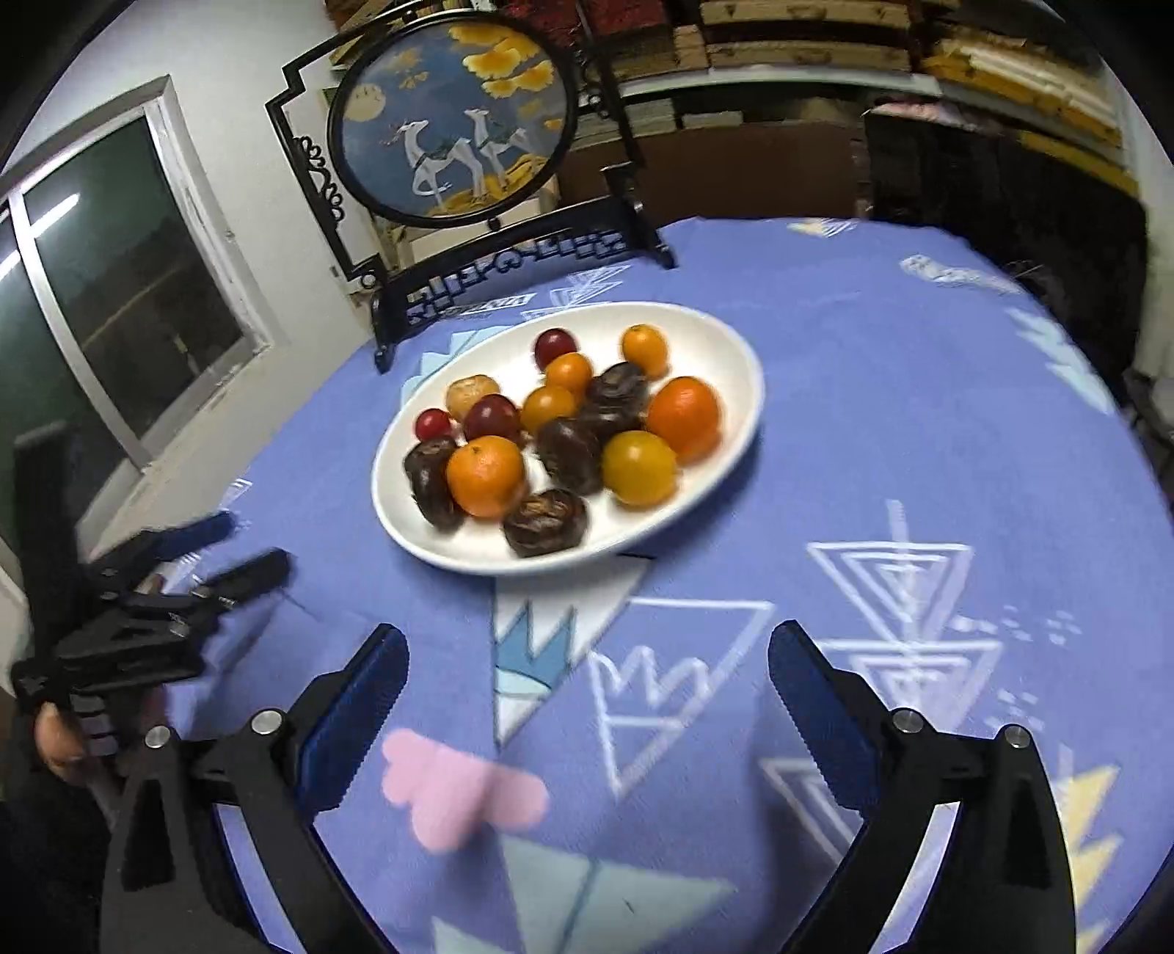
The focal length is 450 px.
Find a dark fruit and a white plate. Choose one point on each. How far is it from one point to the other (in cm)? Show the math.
Dark fruit: at (545, 521), depth: about 21.1 cm
White plate: at (734, 352), depth: about 26.4 cm
Offset across the image: about 15.2 cm
Depth offset = 26.4 - 21.1 = 5.3 cm
Straight-line distance = sqrt(offset across the image^2 + depth offset^2) = sqrt(15.2^2 + 5.3^2) = 16.1 cm
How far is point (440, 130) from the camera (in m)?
0.380
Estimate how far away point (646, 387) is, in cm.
27.6
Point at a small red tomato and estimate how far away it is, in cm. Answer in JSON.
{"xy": [434, 422], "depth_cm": 29.7}
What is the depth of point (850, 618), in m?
0.166
